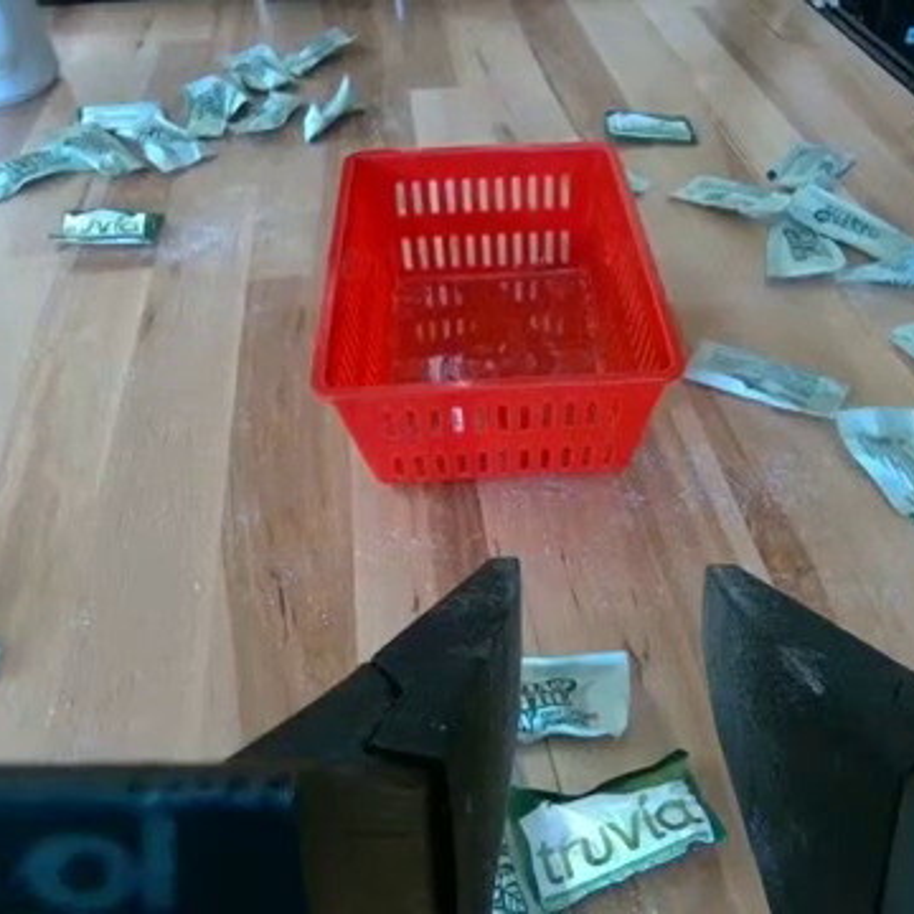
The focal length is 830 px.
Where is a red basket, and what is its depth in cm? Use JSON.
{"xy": [486, 318], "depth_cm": 35.5}
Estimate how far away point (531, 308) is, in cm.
36.1
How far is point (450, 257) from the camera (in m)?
0.373
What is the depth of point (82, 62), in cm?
54.9
